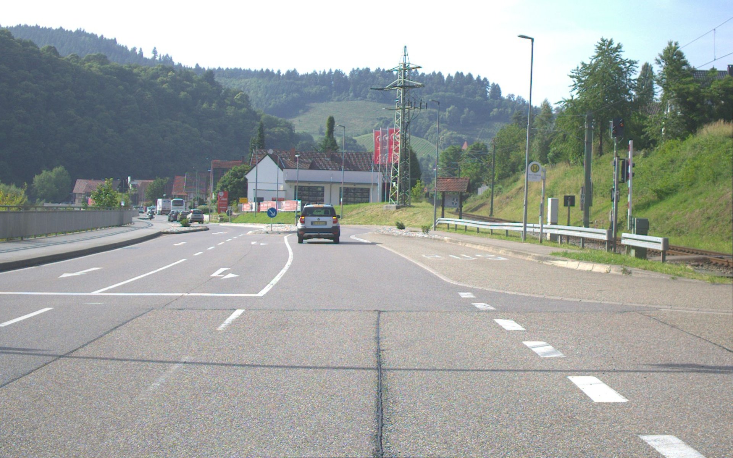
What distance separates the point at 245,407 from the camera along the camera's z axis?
9.87 m

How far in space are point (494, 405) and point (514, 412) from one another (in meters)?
0.40

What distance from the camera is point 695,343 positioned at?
48.4ft

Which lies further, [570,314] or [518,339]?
[570,314]

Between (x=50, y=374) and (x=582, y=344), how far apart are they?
236 inches

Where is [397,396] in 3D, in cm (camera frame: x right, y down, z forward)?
(27, 140, 1070)

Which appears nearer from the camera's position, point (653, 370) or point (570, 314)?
point (653, 370)

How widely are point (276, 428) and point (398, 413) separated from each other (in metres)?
1.17

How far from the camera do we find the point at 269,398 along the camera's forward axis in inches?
410

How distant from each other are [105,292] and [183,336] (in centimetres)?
764

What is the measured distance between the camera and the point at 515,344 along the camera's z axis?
14.6 meters

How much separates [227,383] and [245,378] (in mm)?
413

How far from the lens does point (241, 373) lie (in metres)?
11.9

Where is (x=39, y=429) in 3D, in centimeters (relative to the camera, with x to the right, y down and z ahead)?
(-220, 138, 886)

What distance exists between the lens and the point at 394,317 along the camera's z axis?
1791cm

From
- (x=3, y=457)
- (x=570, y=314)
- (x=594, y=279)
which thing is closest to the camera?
(x=3, y=457)

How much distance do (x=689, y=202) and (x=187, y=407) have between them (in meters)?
66.5

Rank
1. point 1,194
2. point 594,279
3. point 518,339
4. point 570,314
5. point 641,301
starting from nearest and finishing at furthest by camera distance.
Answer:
point 518,339, point 570,314, point 641,301, point 594,279, point 1,194

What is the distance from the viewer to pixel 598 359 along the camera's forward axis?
13.2 meters

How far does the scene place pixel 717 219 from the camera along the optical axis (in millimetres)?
62152

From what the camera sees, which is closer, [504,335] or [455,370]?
[455,370]

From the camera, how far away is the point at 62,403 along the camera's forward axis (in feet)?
32.7

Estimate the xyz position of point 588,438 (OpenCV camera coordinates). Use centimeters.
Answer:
(151, 143, 879)
